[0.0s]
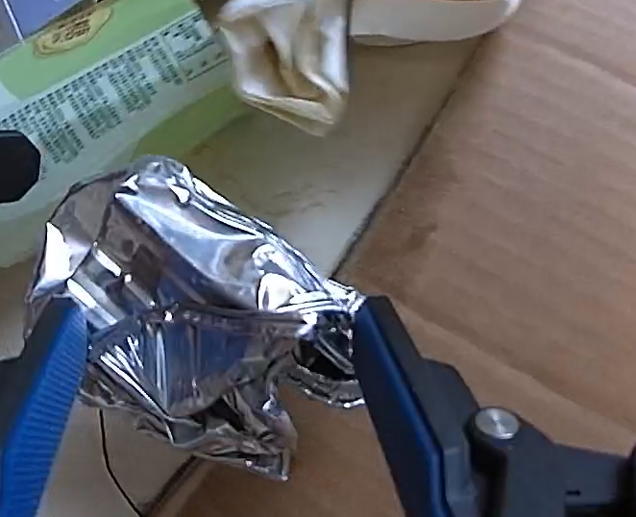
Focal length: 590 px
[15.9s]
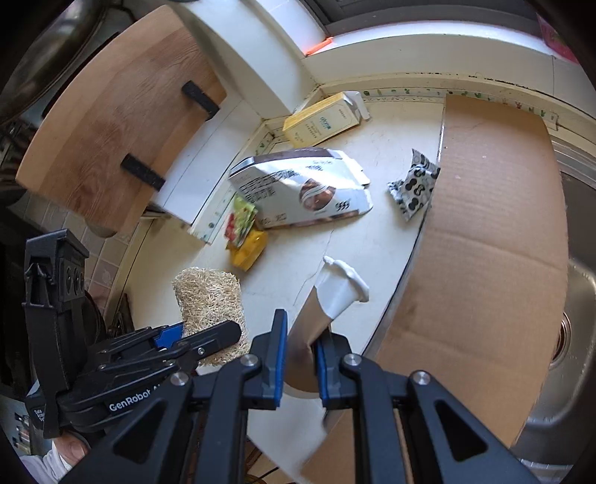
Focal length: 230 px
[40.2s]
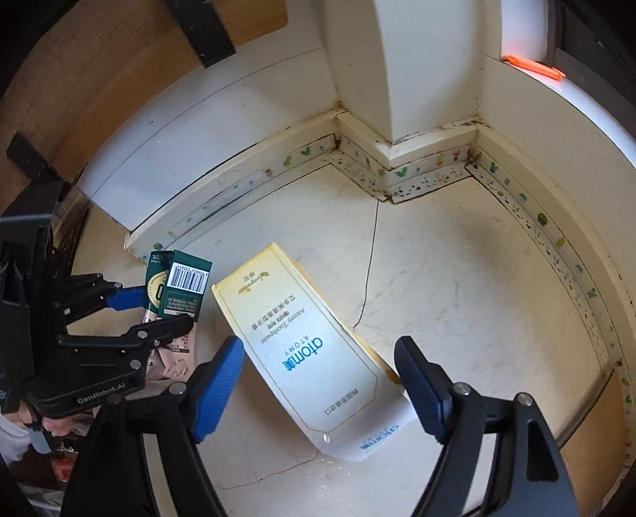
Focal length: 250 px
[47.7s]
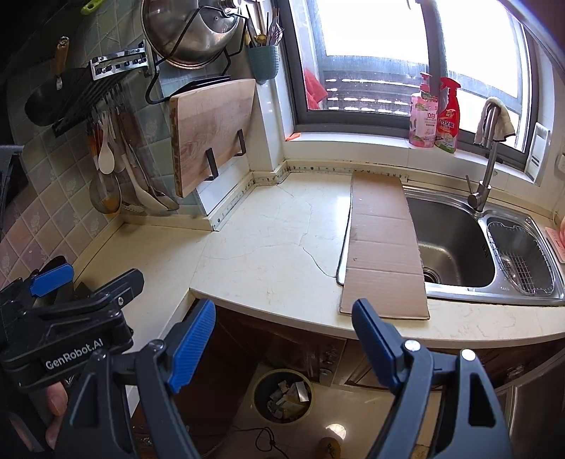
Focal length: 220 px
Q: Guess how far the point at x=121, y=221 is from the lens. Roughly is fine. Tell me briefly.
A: Maybe 71 cm.
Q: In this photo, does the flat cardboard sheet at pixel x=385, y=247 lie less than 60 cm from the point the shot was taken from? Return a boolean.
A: True
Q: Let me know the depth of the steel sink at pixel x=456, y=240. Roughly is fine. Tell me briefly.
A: Estimated at 56 cm.
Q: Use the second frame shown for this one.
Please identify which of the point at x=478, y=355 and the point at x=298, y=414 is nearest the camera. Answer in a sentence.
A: The closer one is the point at x=478, y=355.
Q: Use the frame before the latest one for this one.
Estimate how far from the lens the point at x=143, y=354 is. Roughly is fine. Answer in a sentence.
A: That's 10 cm.
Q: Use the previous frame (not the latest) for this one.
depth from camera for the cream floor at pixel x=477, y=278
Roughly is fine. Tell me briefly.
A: About 15 cm from the camera.
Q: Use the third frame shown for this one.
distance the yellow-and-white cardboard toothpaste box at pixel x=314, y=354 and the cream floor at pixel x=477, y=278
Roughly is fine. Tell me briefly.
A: About 12 cm apart.
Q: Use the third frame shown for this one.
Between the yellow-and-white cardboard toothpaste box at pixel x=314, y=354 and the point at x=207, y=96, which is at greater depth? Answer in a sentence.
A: The point at x=207, y=96 lies farther out.
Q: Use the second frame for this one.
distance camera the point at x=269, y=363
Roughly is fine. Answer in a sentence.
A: It's roughly 8 cm from the lens.
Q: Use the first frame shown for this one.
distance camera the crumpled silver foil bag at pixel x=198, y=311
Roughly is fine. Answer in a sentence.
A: Its depth is about 12 cm.
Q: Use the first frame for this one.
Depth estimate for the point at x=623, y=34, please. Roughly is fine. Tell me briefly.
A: 17 cm or so.
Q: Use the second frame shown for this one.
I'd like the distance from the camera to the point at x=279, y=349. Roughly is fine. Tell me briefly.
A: Approximately 8 cm.
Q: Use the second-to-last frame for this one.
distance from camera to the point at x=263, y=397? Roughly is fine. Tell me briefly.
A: Estimated at 15 cm.
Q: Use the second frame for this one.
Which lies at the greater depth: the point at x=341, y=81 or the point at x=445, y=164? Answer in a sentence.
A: I'd go with the point at x=341, y=81.
